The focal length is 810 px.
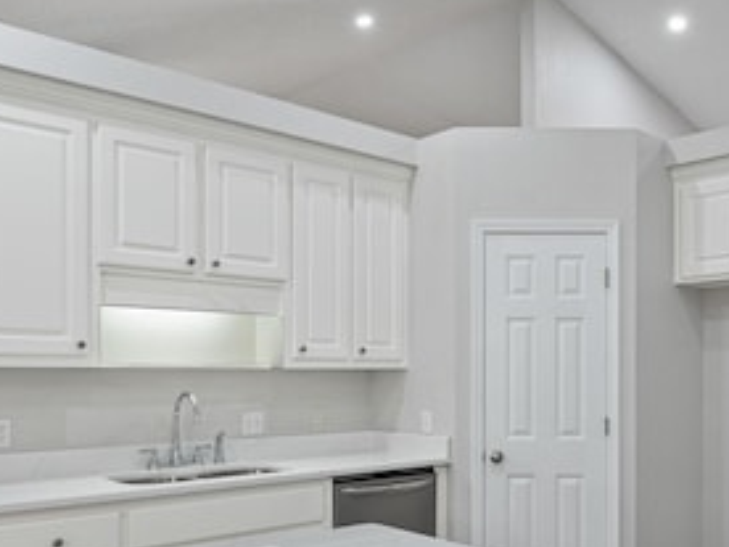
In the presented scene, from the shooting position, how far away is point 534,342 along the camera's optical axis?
4098mm

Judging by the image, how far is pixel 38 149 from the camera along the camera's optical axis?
134 inches

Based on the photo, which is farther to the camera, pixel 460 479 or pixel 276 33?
pixel 276 33

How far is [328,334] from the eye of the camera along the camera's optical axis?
4132mm

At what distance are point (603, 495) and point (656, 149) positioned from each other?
1836 mm

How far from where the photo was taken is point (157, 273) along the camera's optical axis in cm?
368

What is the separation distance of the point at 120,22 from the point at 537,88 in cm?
230

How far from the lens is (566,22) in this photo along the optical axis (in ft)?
17.1

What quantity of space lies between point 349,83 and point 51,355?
11.0ft

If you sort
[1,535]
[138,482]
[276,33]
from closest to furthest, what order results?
[1,535]
[138,482]
[276,33]

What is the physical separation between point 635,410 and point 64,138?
281 cm

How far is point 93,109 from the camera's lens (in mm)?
3555

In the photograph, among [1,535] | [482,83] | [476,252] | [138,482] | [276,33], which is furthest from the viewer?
[482,83]

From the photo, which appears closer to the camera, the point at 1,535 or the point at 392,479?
the point at 1,535

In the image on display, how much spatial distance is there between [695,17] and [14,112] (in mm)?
3925

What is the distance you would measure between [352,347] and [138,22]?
2042mm

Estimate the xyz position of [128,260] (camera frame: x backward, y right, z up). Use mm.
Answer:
(-3562, -942, 34)

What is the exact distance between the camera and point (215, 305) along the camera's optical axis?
12.6 ft

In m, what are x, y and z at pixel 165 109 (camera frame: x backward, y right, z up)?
(-3.71, -0.81, 0.67)

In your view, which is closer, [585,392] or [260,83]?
[585,392]

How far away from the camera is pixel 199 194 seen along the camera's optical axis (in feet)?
12.4

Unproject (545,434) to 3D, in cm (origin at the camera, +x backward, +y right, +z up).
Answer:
(-403, 93, -83)

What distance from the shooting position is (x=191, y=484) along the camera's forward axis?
128 inches
